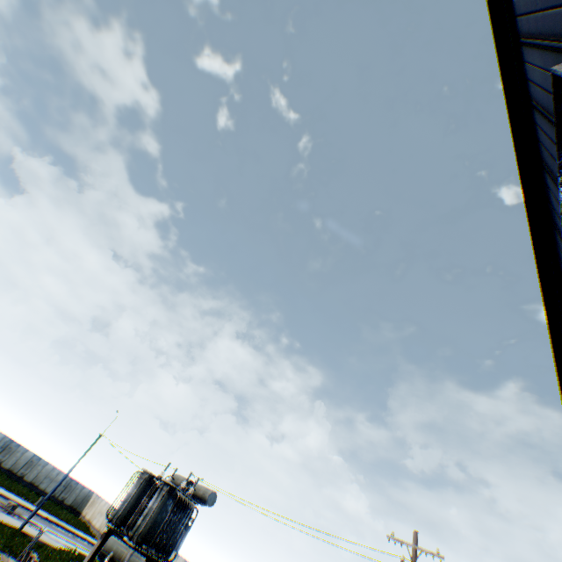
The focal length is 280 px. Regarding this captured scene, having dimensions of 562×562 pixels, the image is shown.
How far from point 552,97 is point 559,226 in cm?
347

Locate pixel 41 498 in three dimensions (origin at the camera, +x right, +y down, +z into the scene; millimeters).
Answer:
(-19932, 18103, 23406)

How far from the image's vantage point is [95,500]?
44.8m

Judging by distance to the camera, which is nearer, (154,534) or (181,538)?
(154,534)

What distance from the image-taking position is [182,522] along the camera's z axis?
1577cm

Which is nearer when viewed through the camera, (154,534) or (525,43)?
(525,43)

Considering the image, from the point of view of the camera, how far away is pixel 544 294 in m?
7.60

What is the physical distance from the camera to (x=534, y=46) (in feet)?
17.8

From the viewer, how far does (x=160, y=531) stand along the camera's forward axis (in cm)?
1480

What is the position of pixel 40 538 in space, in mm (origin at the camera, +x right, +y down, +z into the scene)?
(-20099, 21568, 23516)

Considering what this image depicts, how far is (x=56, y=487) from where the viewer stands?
79.3 ft

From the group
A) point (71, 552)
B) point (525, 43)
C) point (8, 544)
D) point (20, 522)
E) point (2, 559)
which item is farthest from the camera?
point (20, 522)

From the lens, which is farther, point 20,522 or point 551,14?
point 20,522

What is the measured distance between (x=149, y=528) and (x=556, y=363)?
19.0 m

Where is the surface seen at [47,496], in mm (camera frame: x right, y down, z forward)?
(-19640, 18161, 23672)

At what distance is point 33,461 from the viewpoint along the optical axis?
4119 centimetres

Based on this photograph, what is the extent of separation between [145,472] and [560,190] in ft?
73.4

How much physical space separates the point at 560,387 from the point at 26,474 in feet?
198

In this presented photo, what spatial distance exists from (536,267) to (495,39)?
6.06 metres

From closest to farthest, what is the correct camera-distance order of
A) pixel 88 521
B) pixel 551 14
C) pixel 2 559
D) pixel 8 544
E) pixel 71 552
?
pixel 551 14
pixel 2 559
pixel 8 544
pixel 71 552
pixel 88 521

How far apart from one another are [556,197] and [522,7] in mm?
3889

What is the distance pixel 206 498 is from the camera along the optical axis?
16.8 meters

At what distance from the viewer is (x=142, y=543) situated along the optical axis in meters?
14.1
